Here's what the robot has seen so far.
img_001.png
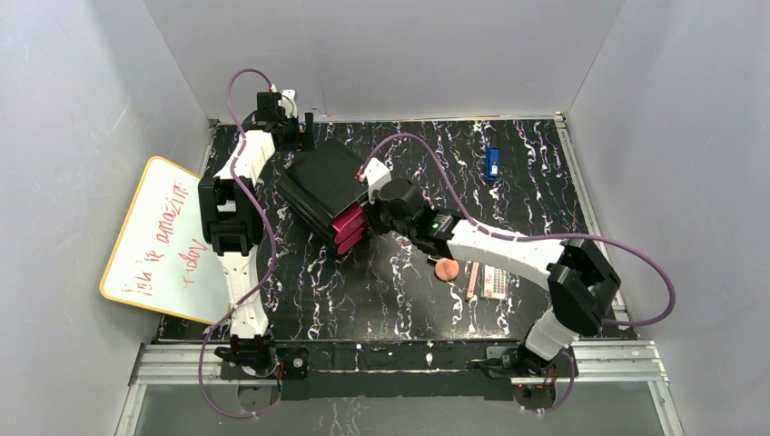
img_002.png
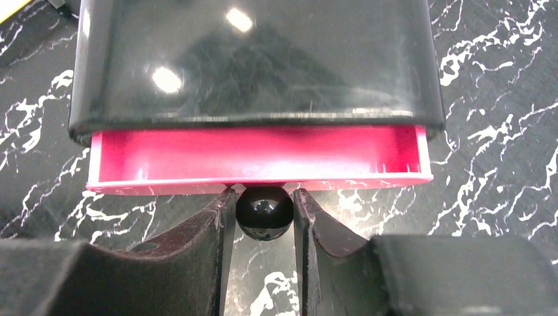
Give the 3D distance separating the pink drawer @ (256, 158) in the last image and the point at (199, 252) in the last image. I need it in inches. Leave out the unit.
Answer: 3.3
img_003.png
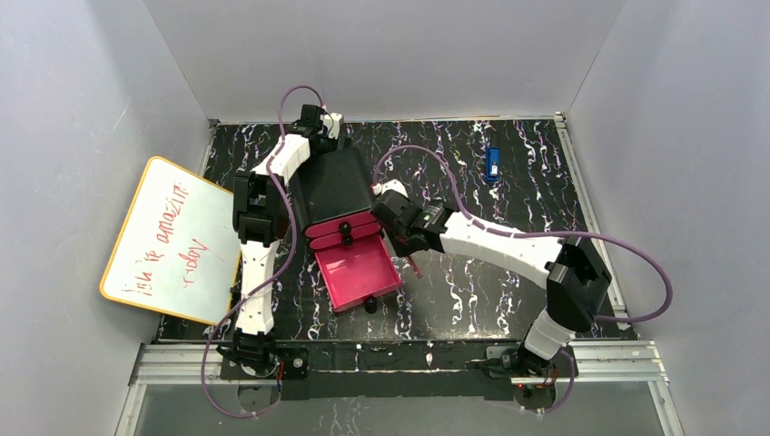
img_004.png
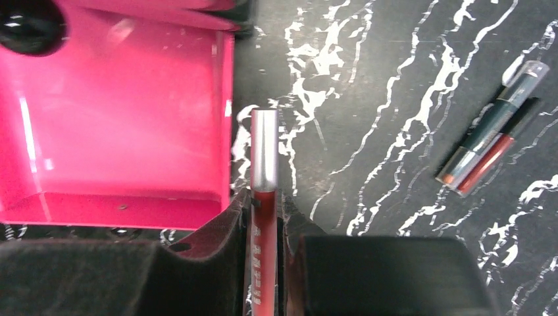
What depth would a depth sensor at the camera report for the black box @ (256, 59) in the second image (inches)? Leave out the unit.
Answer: 5.2
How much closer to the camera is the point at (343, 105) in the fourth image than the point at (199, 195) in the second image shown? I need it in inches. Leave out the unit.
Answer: 2.3
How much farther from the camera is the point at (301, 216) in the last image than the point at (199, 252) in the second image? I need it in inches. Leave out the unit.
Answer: 1.0
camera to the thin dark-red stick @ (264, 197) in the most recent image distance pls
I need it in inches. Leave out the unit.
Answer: 5.5
